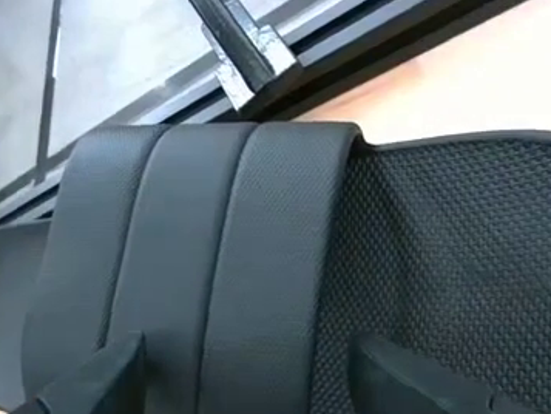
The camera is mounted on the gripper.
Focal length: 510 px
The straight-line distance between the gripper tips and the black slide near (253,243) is 24mm.
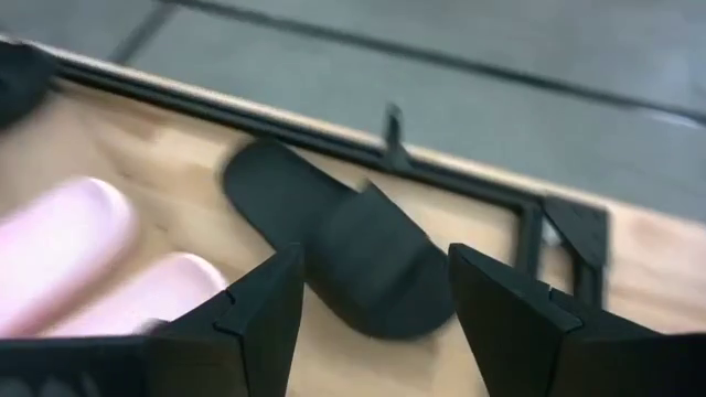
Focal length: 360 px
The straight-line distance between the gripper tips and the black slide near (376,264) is 174mm.
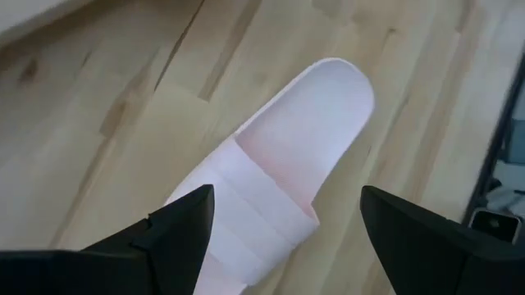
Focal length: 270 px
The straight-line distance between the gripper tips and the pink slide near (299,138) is 135mm.
